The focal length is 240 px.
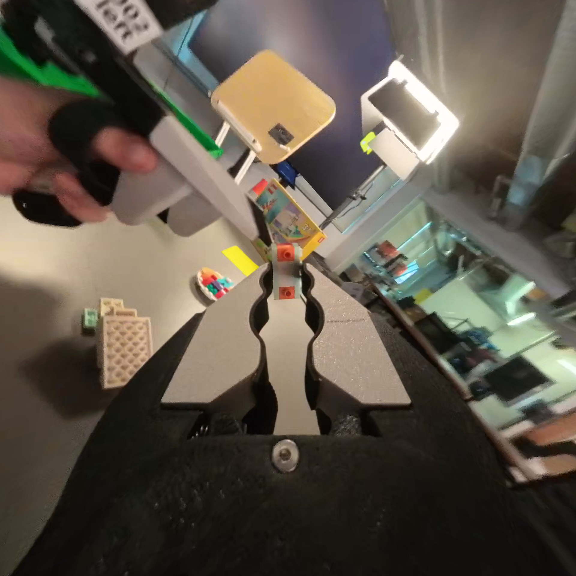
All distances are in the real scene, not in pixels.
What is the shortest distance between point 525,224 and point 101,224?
5608mm

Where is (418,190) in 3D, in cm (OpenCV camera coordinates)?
(268.1, -199.6, 497.0)

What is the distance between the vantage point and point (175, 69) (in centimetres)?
227.5

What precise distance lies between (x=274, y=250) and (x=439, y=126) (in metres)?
0.63

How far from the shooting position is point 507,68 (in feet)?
8.09

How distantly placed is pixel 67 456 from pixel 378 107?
743 mm

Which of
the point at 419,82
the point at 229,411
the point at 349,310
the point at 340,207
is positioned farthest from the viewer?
the point at 340,207

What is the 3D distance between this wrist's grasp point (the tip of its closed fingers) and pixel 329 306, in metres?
0.06

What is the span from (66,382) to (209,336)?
0.430 ft

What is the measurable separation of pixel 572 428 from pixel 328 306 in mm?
5282

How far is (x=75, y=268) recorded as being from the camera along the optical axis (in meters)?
0.20

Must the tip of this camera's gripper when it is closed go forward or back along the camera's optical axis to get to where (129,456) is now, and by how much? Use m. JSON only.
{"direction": "back", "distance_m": 0.100}

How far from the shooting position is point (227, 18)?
3.836ft

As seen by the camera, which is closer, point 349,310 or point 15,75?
point 349,310

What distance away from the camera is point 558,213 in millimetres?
3479

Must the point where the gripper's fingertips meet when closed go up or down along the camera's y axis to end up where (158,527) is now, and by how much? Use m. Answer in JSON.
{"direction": "down", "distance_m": 0.054}

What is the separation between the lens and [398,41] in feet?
8.70

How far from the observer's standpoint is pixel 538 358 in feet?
15.15

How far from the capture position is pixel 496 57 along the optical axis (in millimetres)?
2456

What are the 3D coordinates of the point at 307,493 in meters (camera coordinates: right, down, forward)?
(0.004, 0.038, 0.045)

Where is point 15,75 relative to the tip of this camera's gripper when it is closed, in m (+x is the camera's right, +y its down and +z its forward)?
(-0.283, -0.208, 0.098)

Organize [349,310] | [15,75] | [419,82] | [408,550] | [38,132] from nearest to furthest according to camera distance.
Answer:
[408,550], [349,310], [38,132], [15,75], [419,82]

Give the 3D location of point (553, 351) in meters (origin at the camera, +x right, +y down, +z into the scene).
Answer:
(4.976, 1.197, 4.537)

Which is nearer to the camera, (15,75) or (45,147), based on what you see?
(45,147)

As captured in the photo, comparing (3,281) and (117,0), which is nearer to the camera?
(117,0)

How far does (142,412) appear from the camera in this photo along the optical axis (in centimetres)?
6.2

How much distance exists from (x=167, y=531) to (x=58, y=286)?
8.46 inches
